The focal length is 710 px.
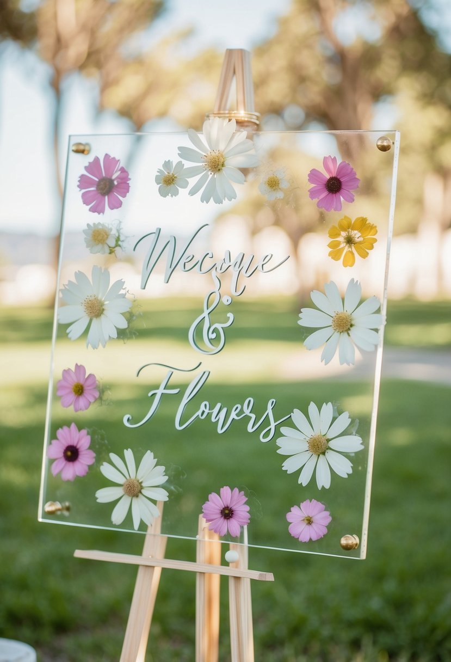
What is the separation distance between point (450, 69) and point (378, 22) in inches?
28.6

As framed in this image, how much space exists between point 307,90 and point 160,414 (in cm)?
442

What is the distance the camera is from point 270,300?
178 cm

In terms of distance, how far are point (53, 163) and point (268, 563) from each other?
4.70 meters

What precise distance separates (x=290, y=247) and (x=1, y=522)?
224cm

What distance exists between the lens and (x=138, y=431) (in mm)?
3895

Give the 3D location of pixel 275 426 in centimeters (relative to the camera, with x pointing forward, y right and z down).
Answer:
(125, 9, 17)

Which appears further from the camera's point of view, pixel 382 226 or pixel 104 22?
pixel 104 22

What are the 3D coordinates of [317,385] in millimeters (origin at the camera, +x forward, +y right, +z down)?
(4875, 631, 370)

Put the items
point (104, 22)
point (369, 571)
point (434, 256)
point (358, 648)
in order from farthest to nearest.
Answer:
1. point (434, 256)
2. point (104, 22)
3. point (369, 571)
4. point (358, 648)

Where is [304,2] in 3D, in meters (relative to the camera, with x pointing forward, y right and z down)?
(6.12, 0.68, -2.81)

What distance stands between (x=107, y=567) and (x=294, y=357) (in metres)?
1.09

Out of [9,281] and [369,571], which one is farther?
[9,281]

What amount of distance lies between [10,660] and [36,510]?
1.70 m

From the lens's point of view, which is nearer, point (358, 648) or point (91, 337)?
point (91, 337)

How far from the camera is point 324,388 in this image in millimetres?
5551

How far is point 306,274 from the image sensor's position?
146cm

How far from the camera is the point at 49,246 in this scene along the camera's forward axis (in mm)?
7141

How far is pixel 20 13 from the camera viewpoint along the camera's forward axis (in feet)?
19.5

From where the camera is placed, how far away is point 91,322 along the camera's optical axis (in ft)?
4.40

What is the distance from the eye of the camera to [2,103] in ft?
19.8

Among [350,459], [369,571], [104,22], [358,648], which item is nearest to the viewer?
[350,459]

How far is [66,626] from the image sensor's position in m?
2.30
